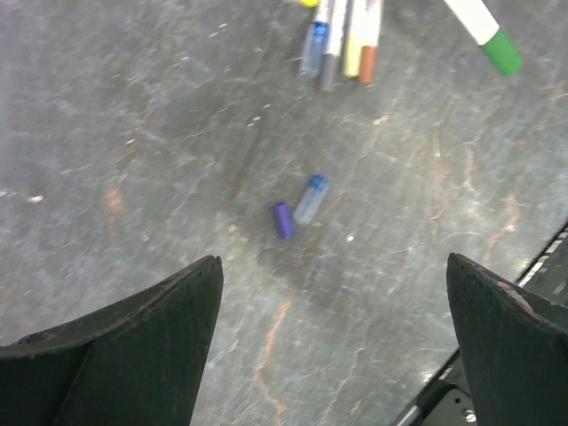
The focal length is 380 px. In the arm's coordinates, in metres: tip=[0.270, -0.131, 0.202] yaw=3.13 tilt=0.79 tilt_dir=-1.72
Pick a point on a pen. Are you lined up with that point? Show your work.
Pen: pixel (333, 51)
Where the gripper would land if it went straight down: (304, 213)
Error right in the picture ≈ 0.024 m
Error up in the picture ≈ 0.135 m
Picture right, in the arm's axes = (cos(yaw), sin(yaw)) = (cos(3.13), sin(3.13)) = (-1.000, 0.012)
Picture up, in the arm's axes = (-sin(yaw), cos(yaw)) = (-0.012, -1.000)
Move = error right · picture right + error up · picture up = 0.024 · (-1.000, 0.012) + 0.135 · (-0.012, -1.000) = (-0.026, -0.135) m
New position = tip + move = (0.270, -0.131) + (-0.026, -0.135) = (0.244, -0.266) m
Distance to move = √((-0.026)² + (-0.135)²) = 0.137 m
Lined up (within 0.02 m)? 0.137 ≥ 0.02, so no
